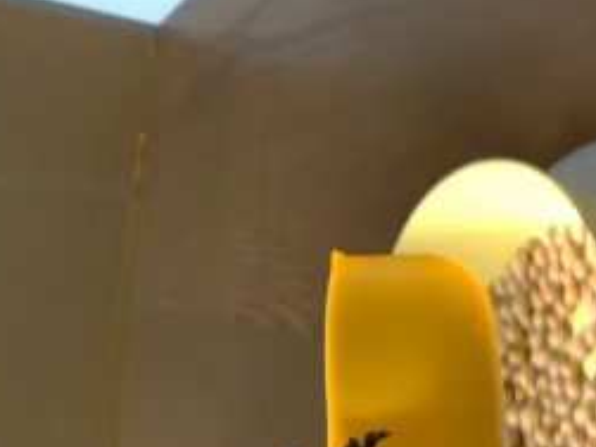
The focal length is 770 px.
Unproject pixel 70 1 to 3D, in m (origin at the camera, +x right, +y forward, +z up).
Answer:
(-0.274, 0.936, 0.266)

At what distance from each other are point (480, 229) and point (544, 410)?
0.065 meters

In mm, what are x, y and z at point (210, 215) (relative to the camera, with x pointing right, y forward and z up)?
(-82, 723, 7)

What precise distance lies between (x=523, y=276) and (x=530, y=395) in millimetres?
42

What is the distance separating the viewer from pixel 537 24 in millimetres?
349

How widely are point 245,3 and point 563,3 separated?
417 mm

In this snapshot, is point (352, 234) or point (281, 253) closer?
point (352, 234)

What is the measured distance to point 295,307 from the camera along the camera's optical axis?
53.8 centimetres

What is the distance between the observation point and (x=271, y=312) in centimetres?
57.5

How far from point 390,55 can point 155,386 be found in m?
0.497

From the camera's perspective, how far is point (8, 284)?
903 millimetres

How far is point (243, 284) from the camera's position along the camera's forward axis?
2.068ft

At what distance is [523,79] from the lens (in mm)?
355

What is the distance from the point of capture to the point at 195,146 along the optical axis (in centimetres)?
79.3

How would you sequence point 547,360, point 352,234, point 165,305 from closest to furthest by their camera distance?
point 547,360 < point 352,234 < point 165,305

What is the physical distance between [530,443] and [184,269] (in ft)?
1.839

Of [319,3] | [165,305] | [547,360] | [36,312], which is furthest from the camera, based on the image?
[36,312]

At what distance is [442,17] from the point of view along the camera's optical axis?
419 mm

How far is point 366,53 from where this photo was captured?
492mm

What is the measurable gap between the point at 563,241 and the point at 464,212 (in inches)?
1.35

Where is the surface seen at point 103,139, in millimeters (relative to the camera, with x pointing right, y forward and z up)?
(-240, 956, 103)

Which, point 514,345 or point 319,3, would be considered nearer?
point 514,345

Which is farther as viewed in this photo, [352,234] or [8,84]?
[8,84]
